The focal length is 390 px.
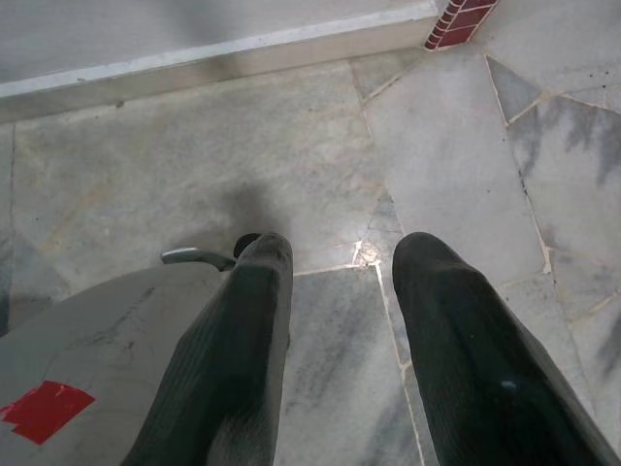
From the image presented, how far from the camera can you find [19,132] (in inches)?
25.59

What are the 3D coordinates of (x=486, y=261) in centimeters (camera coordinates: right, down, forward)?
(28.3, 5.3, 63.0)

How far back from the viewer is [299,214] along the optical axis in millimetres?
638

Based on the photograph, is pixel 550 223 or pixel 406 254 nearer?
pixel 406 254

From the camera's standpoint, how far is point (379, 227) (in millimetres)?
634

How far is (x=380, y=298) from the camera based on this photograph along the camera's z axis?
2.074 ft

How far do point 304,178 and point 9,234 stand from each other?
503mm

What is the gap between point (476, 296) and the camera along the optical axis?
6.7 centimetres

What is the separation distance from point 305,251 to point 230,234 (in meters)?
0.126

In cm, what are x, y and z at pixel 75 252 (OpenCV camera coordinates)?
(-39.3, 4.1, 64.7)

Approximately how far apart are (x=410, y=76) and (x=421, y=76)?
0.017 meters

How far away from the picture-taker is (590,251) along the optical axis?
628 mm

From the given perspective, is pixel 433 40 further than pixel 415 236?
Yes

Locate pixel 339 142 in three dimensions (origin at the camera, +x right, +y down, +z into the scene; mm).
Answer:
(45, -140, 636)

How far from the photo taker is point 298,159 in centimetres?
63.8

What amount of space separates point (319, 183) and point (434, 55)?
277 millimetres

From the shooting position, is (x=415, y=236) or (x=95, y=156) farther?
(x=95, y=156)

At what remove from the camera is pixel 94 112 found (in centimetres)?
64.5

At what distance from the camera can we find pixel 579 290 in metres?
0.628

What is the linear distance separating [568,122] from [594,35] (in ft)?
0.479

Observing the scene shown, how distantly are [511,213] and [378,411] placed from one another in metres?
0.385
